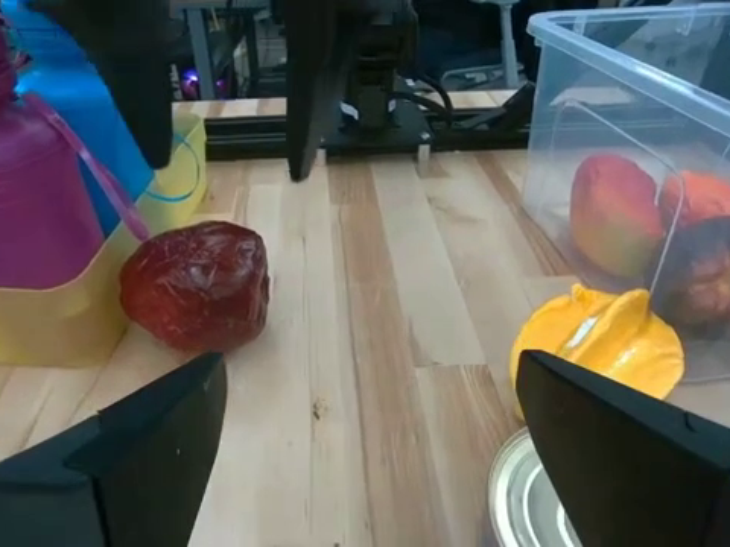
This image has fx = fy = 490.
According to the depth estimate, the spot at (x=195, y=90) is 2161 millimetres from the camera.
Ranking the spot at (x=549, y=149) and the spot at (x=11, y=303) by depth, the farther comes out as the spot at (x=549, y=149).
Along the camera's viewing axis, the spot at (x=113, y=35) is 191 millimetres out.
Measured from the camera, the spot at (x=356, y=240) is 398 millimetres away.
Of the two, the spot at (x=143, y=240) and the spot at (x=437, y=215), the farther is the spot at (x=437, y=215).
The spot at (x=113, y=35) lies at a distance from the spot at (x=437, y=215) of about 291 millimetres.
